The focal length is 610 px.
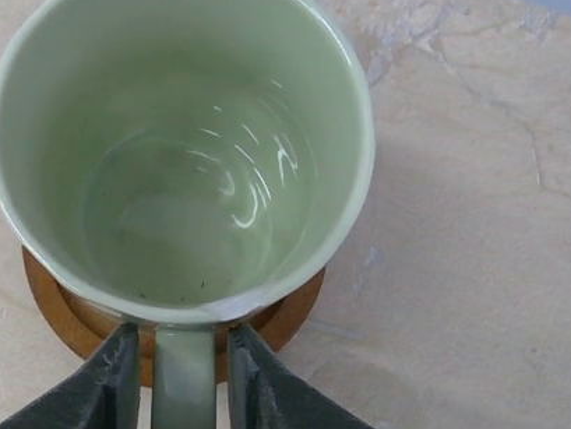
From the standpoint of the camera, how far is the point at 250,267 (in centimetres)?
19.7

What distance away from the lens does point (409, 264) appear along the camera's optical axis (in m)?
0.239

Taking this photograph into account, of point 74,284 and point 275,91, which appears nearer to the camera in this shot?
point 74,284

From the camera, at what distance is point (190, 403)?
118 mm

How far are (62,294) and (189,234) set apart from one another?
5.1 centimetres

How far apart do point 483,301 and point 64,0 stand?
0.597 ft

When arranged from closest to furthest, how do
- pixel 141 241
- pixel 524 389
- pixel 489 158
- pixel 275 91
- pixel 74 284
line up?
pixel 74 284 → pixel 275 91 → pixel 141 241 → pixel 524 389 → pixel 489 158

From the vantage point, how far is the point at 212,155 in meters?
0.196

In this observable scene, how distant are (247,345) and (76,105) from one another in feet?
0.270

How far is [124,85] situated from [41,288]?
0.080 metres

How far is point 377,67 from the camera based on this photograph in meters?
0.260

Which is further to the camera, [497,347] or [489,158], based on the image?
[489,158]

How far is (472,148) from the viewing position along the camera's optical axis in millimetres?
258

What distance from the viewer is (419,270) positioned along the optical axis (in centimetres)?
24.0

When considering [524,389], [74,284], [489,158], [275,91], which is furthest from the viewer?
[489,158]

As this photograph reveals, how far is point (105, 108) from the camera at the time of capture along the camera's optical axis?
170mm

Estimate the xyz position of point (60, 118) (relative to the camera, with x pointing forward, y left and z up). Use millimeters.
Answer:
(154, 59, 25)

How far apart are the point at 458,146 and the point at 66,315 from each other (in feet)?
0.543

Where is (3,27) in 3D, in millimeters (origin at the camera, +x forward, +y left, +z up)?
(233, 111, 75)

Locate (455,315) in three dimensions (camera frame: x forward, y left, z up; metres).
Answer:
(0.238, -0.063, -0.038)

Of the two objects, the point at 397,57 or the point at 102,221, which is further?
the point at 397,57

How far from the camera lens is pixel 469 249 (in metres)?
0.246

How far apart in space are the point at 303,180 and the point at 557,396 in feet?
0.456
